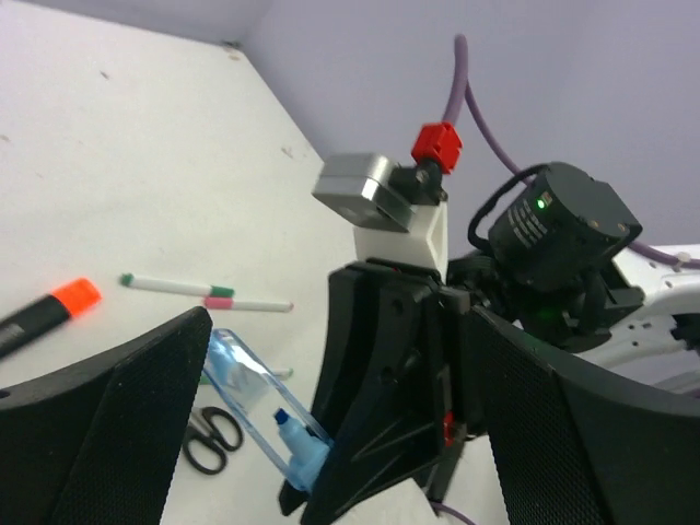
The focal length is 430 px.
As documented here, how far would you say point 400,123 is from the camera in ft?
2.681

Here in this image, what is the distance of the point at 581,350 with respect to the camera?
0.952 ft

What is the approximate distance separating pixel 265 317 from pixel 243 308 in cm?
3.3

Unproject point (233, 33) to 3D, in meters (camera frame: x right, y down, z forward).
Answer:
(-0.253, -0.477, 0.867)

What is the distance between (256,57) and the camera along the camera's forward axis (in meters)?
0.910

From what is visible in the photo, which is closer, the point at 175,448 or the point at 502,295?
the point at 175,448

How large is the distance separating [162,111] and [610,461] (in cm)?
66.0

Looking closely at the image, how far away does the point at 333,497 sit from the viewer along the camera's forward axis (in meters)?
0.195

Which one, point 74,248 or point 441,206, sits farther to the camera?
point 74,248

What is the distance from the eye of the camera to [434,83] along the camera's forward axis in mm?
772

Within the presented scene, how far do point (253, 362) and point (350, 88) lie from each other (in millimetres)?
761

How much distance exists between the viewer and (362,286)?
223 mm

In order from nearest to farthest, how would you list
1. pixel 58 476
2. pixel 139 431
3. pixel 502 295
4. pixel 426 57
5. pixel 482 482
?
pixel 58 476 < pixel 139 431 < pixel 502 295 < pixel 482 482 < pixel 426 57

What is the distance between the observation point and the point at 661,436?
0.063 meters

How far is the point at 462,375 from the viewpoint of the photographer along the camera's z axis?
0.713ft

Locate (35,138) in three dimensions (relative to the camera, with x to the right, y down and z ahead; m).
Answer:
(-0.329, -0.131, 0.432)

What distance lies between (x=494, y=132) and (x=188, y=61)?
21.24 inches

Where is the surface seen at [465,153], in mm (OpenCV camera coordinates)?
(199, -206, 782)

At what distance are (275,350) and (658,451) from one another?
47.2 centimetres

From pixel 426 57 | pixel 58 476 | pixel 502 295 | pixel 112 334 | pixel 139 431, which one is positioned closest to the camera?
pixel 58 476

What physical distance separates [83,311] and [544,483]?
39.9 cm

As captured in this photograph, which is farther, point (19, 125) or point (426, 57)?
point (426, 57)

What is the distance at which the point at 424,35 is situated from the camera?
75.7 cm
